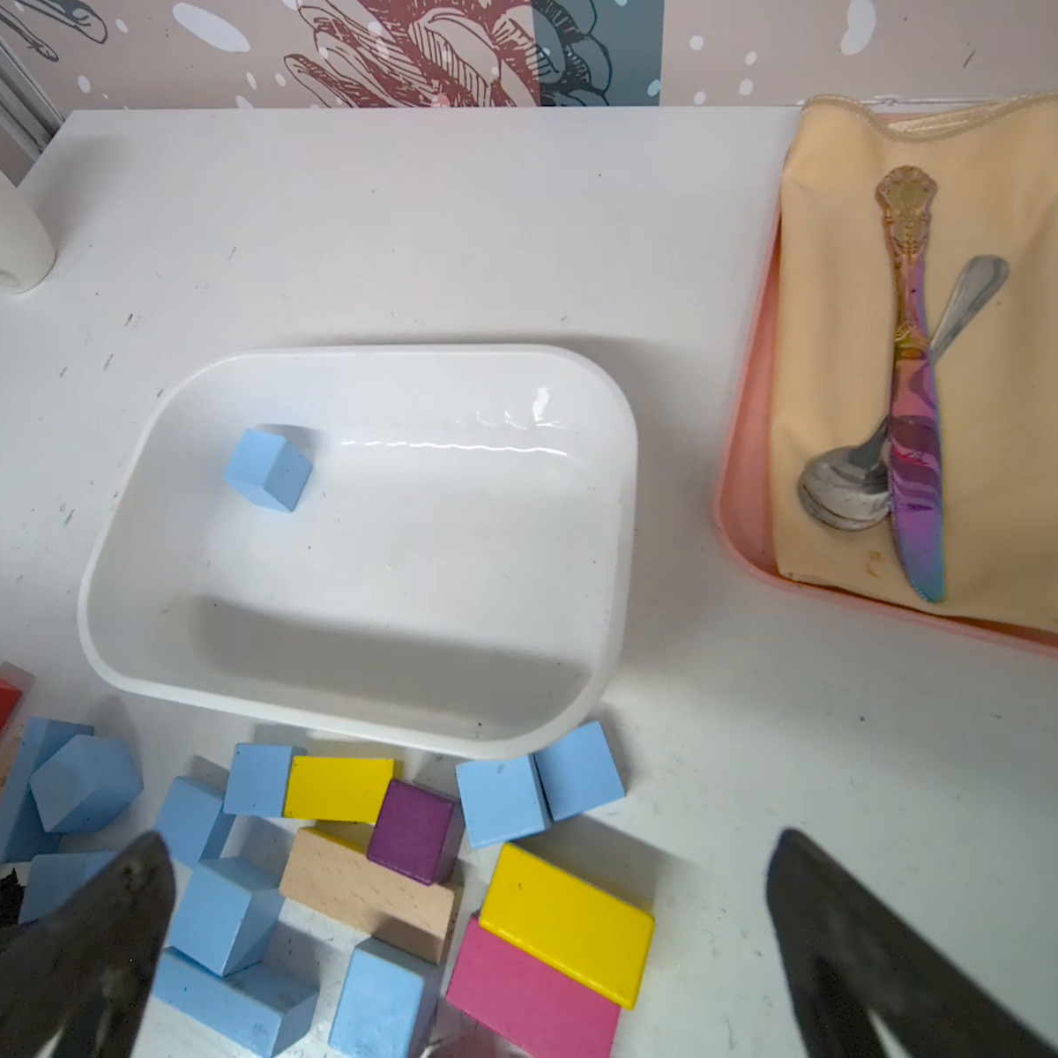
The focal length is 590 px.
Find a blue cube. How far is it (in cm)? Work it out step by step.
Position in the image: (266, 472)
Edge pixels: (234, 455), (303, 485)
Apparent size = sqrt((303 - 234)**2 + (485 - 455)**2) = 75 px
True size ~ 4.0 cm
Depth = focal length * true size / apparent size = 590 * 4.0 / 75 = 31.5 cm
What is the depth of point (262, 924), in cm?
25.0
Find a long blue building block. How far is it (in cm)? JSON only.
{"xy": [19, 839], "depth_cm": 28.0}
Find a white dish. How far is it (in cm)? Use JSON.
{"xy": [413, 611], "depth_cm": 29.9}
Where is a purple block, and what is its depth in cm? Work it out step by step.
Position in the image: (419, 824)
Edge pixels: (378, 819), (458, 848)
Apparent size = sqrt((458 - 378)**2 + (848 - 819)**2) = 85 px
True size ~ 3.4 cm
Depth = focal length * true size / apparent size = 590 * 3.4 / 85 = 23.6 cm
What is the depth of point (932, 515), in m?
0.245
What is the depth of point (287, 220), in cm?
44.6
